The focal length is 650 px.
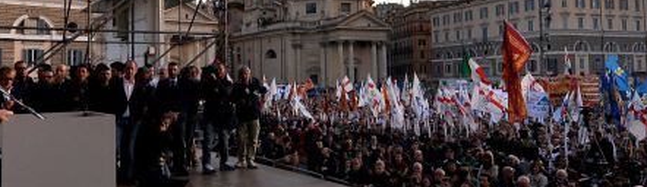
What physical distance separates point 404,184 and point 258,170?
269cm

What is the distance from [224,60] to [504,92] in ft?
46.1

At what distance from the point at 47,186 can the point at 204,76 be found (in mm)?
5777

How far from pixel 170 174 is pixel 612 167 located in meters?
10.2

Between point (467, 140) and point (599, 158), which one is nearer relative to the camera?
point (599, 158)

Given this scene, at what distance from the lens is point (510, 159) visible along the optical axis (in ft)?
44.3

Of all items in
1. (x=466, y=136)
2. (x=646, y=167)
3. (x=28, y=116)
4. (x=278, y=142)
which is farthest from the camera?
(x=466, y=136)

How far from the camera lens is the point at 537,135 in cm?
2174

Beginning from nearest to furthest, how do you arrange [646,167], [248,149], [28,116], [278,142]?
1. [28,116]
2. [248,149]
3. [646,167]
4. [278,142]

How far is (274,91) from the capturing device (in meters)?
37.0

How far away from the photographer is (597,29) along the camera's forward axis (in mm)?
74784

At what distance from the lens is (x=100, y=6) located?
35615 mm

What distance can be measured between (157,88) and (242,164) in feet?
6.45

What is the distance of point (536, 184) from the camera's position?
11754 millimetres

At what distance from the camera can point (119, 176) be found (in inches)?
338

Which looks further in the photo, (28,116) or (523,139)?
(523,139)

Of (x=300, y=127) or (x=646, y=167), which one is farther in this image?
(x=300, y=127)

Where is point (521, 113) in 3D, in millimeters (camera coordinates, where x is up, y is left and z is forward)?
(-392, -3908, 12526)

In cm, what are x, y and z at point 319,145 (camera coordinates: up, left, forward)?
(-110, 5, 1394)

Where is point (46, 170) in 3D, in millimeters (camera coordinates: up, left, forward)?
(-409, 1473, 3698)

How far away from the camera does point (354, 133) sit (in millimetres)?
23467

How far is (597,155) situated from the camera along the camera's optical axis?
658 inches

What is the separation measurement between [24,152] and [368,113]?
3158cm
